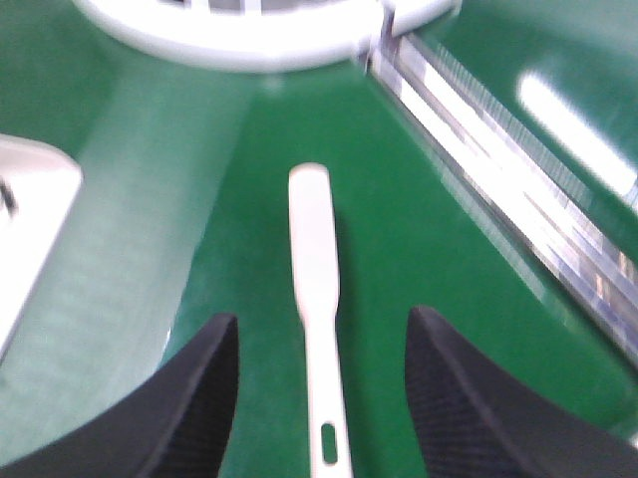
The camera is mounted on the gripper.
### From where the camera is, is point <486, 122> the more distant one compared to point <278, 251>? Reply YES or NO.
YES

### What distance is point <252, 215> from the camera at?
50.7 centimetres

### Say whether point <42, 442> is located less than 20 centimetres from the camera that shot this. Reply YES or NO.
NO

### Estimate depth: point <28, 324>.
43.0 centimetres

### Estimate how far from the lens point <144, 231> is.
48.9 centimetres

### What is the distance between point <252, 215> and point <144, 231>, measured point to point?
10.7 centimetres

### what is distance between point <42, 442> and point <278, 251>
24.6 centimetres

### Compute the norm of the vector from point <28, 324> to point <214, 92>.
32.2 centimetres

